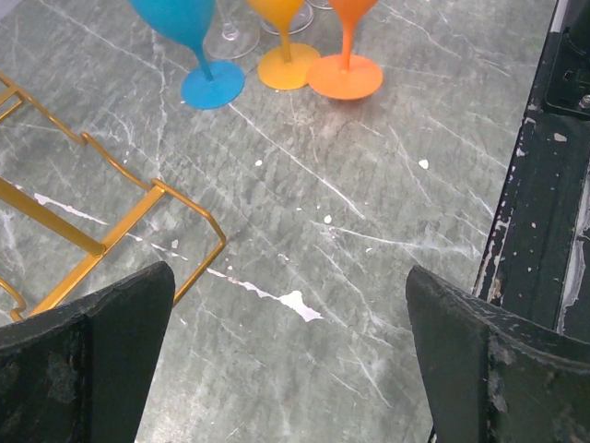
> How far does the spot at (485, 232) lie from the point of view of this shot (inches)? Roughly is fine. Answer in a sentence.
From the look of it, the spot at (485, 232) is 13 inches from the camera.
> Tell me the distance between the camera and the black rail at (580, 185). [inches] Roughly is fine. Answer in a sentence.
The black rail at (580, 185) is at a depth of 13 inches.
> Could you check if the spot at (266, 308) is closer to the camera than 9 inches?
No
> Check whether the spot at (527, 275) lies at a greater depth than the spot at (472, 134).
No
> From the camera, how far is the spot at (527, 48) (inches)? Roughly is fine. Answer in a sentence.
From the look of it, the spot at (527, 48) is 17 inches from the camera.
